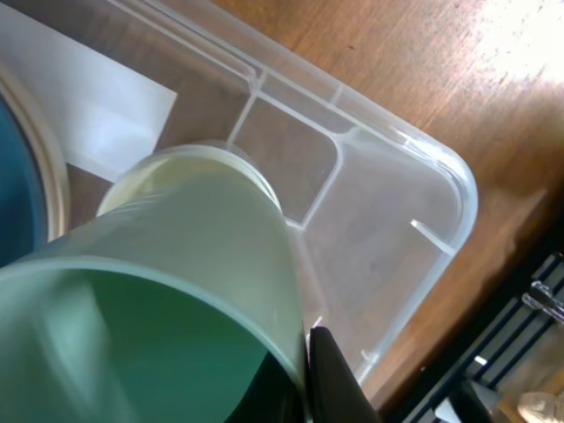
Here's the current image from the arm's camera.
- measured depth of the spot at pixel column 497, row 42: 25 centimetres
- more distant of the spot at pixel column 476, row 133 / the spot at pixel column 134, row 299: the spot at pixel column 476, row 133
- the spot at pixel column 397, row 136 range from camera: 27 centimetres
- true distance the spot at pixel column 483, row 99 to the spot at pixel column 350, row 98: 10 centimetres
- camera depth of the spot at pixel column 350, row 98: 26 centimetres
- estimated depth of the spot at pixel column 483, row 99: 26 centimetres
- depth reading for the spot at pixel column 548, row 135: 28 centimetres
